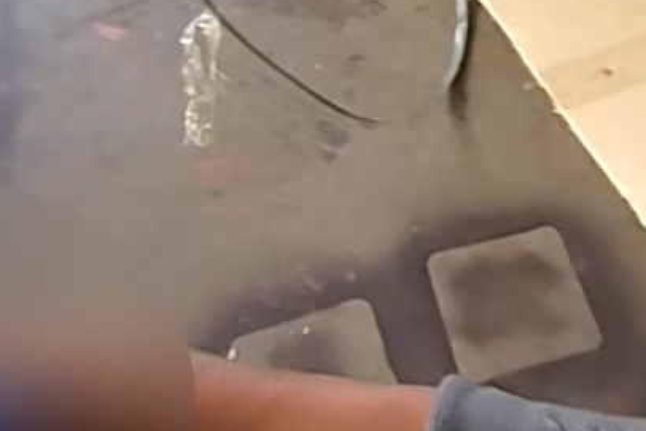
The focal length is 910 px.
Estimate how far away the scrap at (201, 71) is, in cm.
79.6
